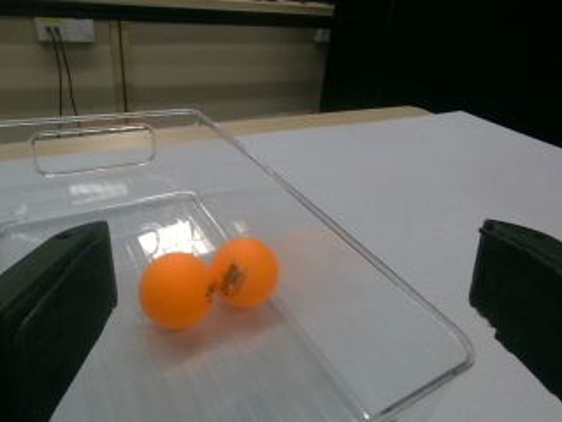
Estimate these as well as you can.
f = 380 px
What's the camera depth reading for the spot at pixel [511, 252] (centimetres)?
7.8 cm from the camera.
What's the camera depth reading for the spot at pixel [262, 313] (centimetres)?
23.3 cm from the camera.
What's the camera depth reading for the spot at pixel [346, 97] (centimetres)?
154.1 cm from the camera.
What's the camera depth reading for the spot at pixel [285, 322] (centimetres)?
23.0 cm from the camera.
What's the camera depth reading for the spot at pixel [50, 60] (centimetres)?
120.9 cm from the camera.
